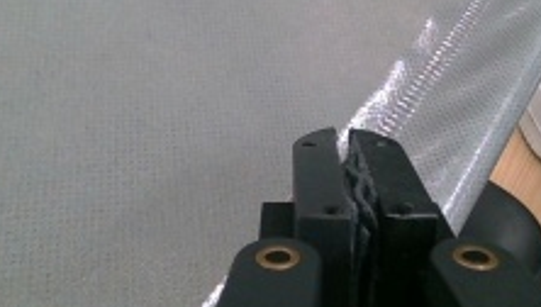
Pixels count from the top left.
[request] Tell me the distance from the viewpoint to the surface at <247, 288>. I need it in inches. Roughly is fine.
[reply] 3 inches
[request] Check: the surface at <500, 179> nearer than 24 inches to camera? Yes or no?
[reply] yes
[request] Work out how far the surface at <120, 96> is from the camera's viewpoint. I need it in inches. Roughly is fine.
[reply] 7 inches
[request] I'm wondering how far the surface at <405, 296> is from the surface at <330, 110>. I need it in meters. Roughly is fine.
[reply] 0.10 meters
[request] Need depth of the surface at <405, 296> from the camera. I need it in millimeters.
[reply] 85 millimeters
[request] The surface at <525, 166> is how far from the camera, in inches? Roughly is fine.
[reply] 15 inches
